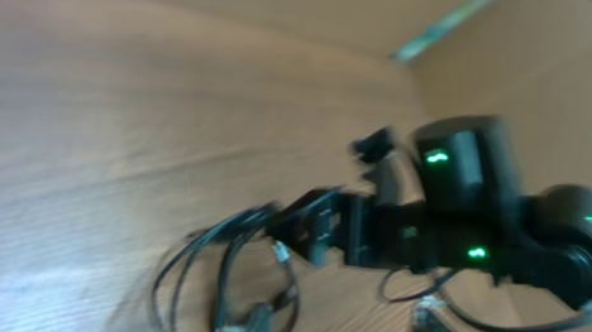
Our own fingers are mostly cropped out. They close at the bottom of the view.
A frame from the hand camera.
* **the green light located at (437, 155) horizontal side vs hand:** Right.
* **camera depth of the green light located at (437, 155):** 30.8 centimeters.
